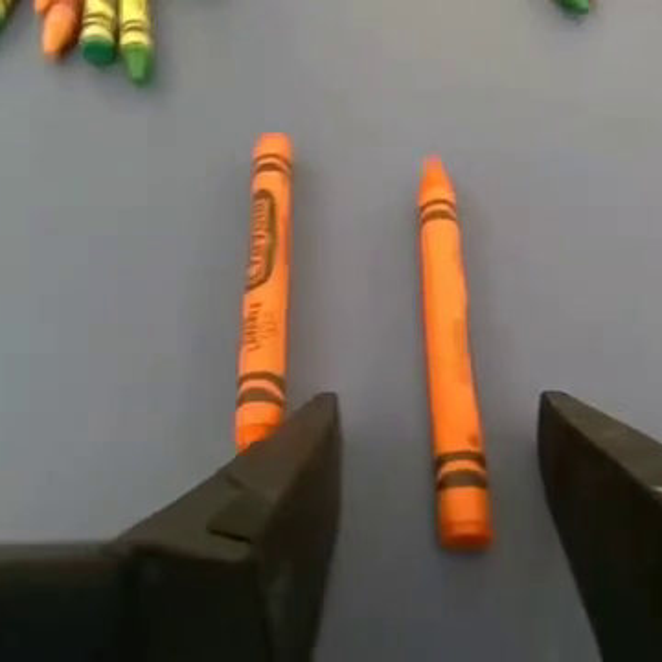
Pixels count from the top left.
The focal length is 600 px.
Q1. How far are the tips of the gripper jaws from the orange crayon located at (462,469)? Tell me briefly.
A1. Estimated at 0.9cm.

Q2. How far are the tips of the gripper jaws from the yellow-green crayon located at (144,54)? Tell me briefly.
A2. Estimated at 14.0cm.

